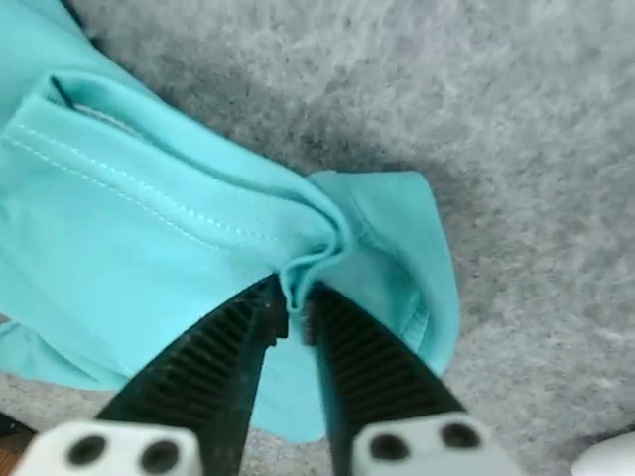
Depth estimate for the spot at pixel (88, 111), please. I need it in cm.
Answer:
Around 12.0 cm.
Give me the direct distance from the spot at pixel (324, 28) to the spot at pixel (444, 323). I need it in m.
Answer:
They're about 0.092 m apart.
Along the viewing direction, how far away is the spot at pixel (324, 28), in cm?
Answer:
Looks like 10.6 cm.
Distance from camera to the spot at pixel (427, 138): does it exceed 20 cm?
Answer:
no
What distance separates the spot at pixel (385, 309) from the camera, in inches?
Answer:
The camera is 5.5 in from the spot at pixel (385, 309).
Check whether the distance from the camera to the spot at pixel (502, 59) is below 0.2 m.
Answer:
yes
